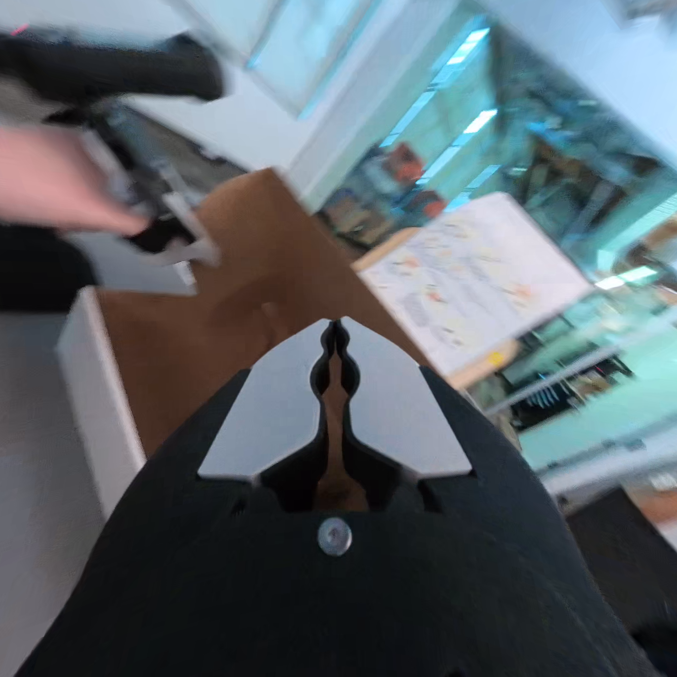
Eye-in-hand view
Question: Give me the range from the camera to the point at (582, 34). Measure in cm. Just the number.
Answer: 207.2

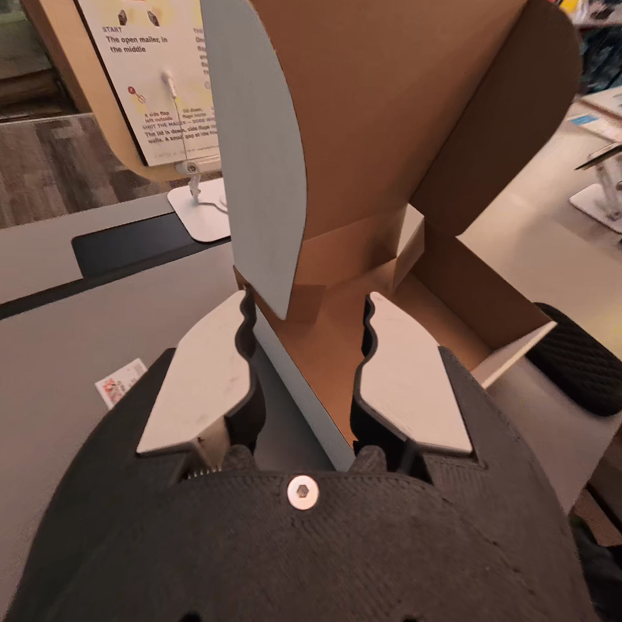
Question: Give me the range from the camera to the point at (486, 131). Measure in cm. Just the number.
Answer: 30.0

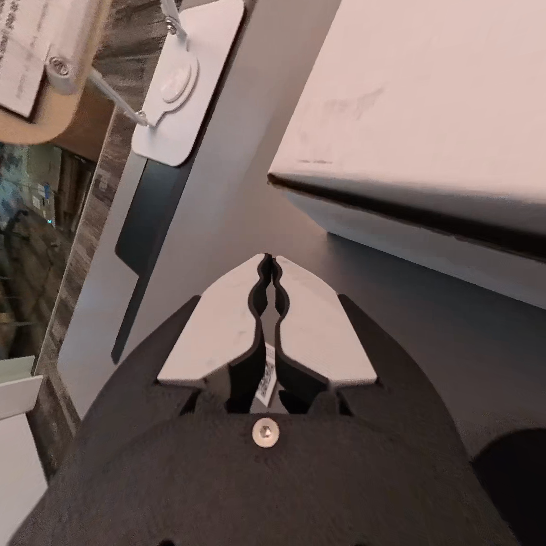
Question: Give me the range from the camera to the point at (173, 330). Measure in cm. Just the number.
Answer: 7.9

